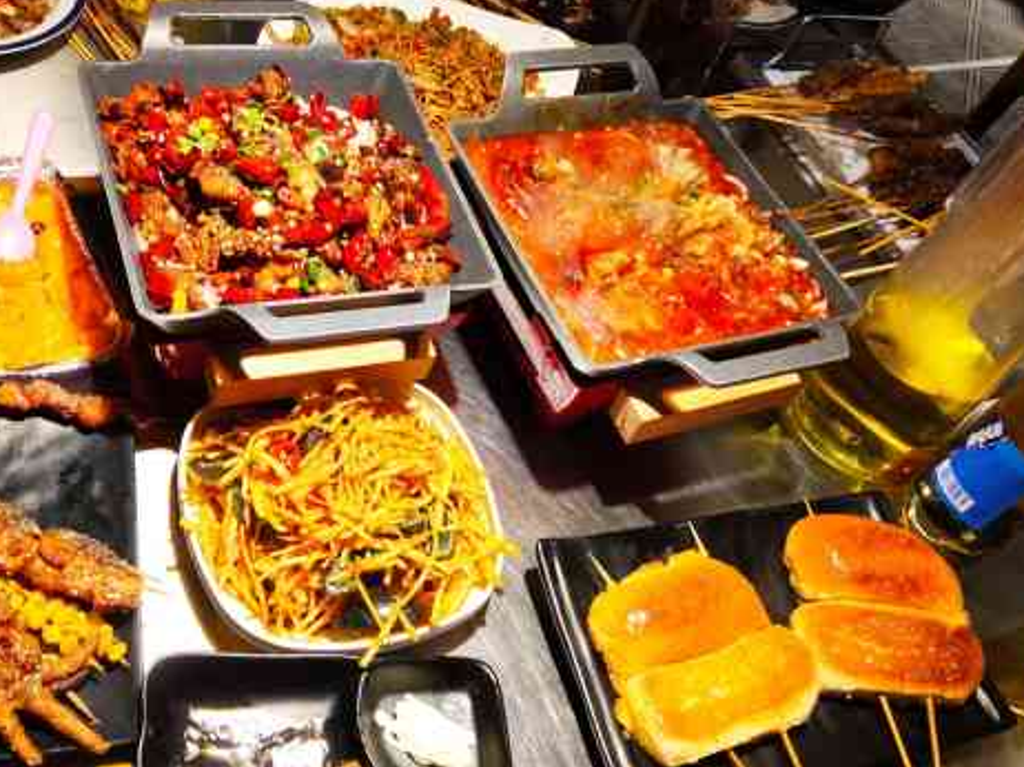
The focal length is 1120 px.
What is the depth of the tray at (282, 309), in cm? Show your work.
Endpoints: (100, 178), (456, 181)
Physical span ≈ 21.3 cm
Apparent span = √((456 - 100)² + (181 - 178)²) = 356 px
Depth = focal length × physical span / apparent span = 1120 × 21.3 / 356 = 67.0 cm
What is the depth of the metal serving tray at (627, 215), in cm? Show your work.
Endpoints: (510, 55), (758, 379)
Physical span ≈ 26.7 cm
Apparent span = √((758 - 510)² + (379 - 55)²) = 408 px
Depth = focal length × physical span / apparent span = 1120 × 26.7 / 408 = 73.3 cm
